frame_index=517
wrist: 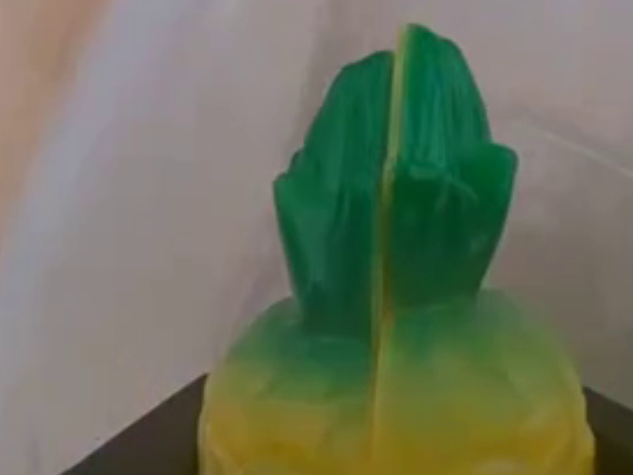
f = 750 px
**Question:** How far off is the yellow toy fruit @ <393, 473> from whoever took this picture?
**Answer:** approximately 68 mm

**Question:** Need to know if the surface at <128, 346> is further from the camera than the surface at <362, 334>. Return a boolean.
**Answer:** true

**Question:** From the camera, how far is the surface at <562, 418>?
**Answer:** approximately 74 mm

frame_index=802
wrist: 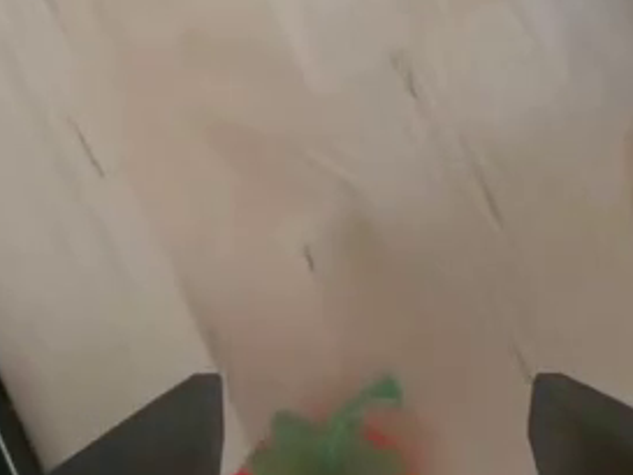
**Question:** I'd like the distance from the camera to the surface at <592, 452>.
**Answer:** approximately 86 mm

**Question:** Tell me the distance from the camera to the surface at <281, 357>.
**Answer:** approximately 159 mm

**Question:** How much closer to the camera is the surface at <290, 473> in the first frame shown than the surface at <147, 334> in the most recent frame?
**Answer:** 99 mm

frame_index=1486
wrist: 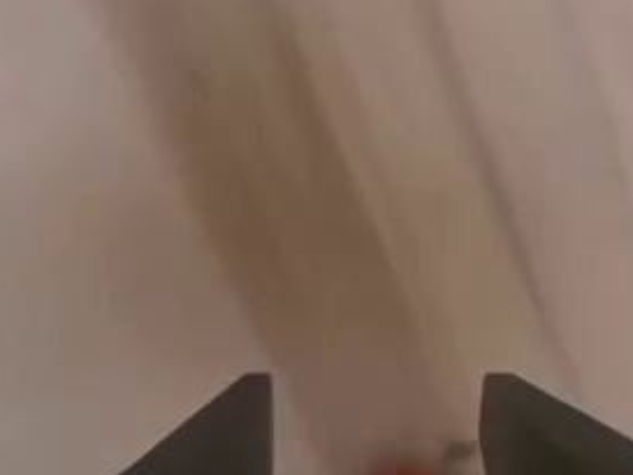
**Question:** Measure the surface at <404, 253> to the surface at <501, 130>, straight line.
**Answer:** approximately 28 mm

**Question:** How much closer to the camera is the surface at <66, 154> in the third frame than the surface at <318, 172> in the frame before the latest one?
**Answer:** 25 mm

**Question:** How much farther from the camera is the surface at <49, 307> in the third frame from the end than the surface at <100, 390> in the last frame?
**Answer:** 21 mm

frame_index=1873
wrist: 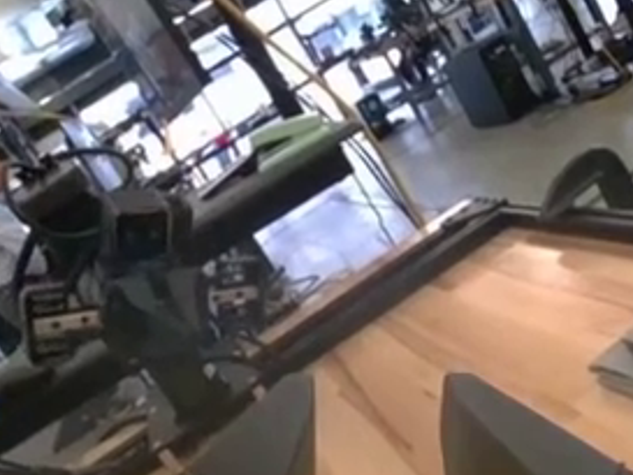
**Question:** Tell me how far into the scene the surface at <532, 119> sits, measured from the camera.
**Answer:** approximately 4432 mm

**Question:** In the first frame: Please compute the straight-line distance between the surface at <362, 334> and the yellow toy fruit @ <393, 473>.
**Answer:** approximately 16 mm

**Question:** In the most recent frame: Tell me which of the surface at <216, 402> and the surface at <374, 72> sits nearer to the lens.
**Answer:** the surface at <216, 402>

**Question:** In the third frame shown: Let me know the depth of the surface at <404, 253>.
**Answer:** approximately 137 mm

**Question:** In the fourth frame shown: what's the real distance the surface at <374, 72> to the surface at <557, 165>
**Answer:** approximately 1855 mm

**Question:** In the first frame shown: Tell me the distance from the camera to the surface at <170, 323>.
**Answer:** approximately 151 mm

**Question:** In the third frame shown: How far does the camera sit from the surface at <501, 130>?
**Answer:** approximately 135 mm

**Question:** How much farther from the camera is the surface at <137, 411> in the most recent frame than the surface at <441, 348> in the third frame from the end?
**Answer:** 662 mm

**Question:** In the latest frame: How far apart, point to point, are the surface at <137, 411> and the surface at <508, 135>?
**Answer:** approximately 3870 mm

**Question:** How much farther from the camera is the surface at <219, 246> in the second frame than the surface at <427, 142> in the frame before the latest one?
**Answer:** 27 mm

